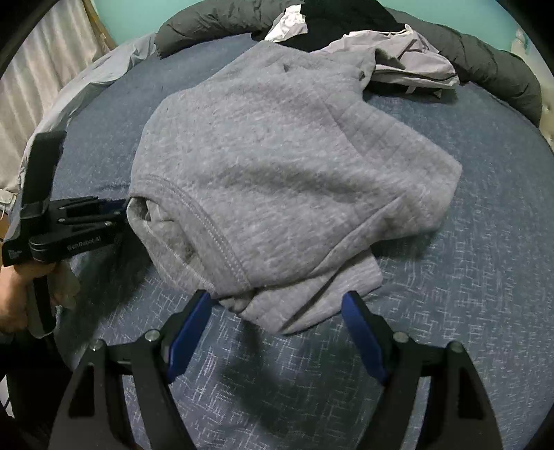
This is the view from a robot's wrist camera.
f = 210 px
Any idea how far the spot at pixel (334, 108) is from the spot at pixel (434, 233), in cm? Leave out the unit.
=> 16.1
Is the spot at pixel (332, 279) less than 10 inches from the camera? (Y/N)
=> Y.
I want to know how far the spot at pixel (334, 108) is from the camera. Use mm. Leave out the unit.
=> 160
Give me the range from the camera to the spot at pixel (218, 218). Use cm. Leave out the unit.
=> 12.6
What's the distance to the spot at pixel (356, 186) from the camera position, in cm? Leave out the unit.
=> 12.4
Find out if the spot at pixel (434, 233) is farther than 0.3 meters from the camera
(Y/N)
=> N.
